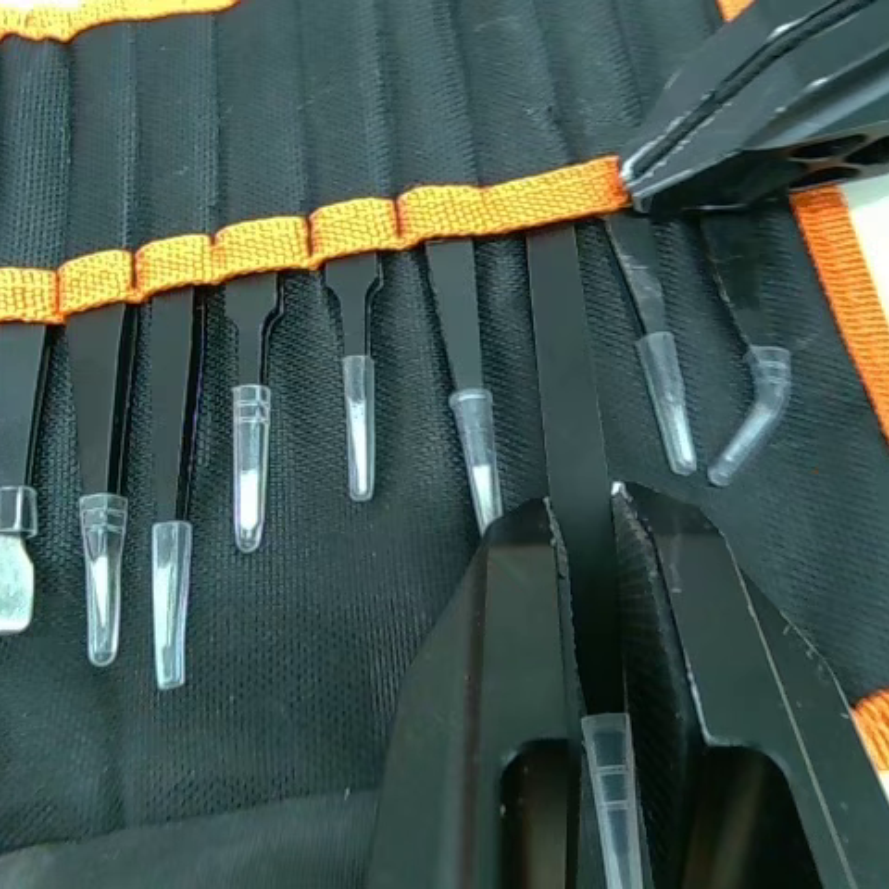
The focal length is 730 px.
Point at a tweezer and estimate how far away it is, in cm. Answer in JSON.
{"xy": [17, 347], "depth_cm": 11.9}
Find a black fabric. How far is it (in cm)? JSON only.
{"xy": [282, 110], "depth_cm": 13.4}
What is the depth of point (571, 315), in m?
0.12
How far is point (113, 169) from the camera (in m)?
0.13
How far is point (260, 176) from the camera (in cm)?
12.9
